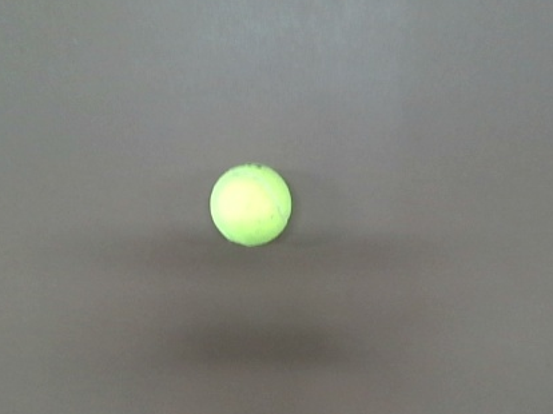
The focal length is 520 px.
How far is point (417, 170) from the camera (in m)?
0.439
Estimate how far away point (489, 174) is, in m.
0.437
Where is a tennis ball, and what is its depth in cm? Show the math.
Pixel: (249, 206)
Opposite edges: (210, 205), (293, 205)
Span in the image = 293 - 210 = 83 px
Actual span ≈ 6.6 cm
Depth = focal length * actual span / span in the image = 520 * 6.6 / 83 = 41.3 cm
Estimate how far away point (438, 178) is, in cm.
44.0
